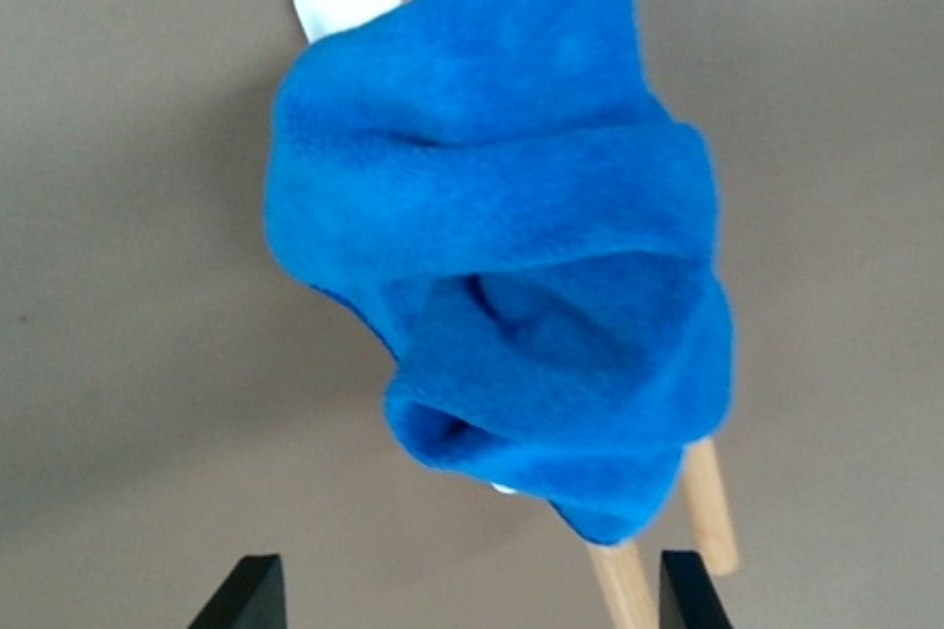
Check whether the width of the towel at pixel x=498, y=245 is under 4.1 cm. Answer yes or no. no
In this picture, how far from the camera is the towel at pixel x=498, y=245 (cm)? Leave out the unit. 19.1
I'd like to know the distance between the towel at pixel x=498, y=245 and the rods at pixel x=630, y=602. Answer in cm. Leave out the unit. 13.7
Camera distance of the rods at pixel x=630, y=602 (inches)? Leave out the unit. 10.3
